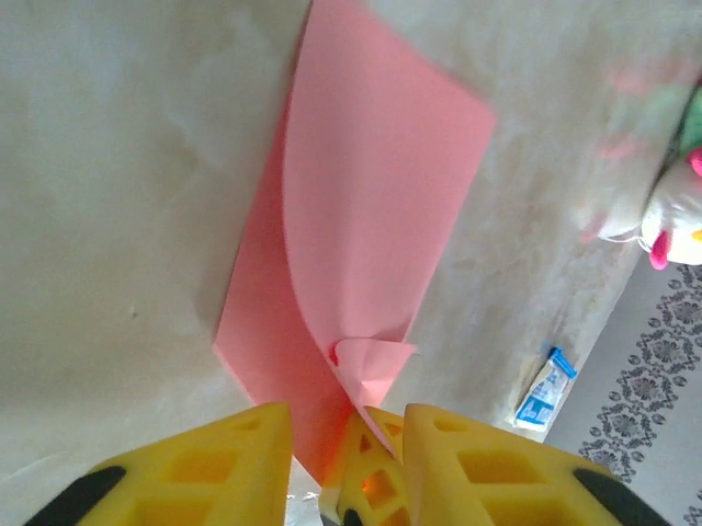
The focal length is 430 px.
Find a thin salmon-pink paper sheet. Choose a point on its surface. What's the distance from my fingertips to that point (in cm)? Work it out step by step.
Where the fingertips would meet: at (347, 424), depth ≈ 9.4 cm
Thin salmon-pink paper sheet: at (381, 137), depth ≈ 13.2 cm
Ahead = object depth - fingertip depth = 13.2 - 9.4 = 3.8 cm
Right of the fingertips ≈ 1.1 cm
Down from the fingertips ≈ -7.4 cm
Total distance = √(ahead² + right² + down²) = √(3.8² + 1.1² + (-7.4)²) = 8.4 cm
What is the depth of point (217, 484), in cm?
6.1
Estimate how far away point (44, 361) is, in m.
0.088
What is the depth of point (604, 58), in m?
0.227
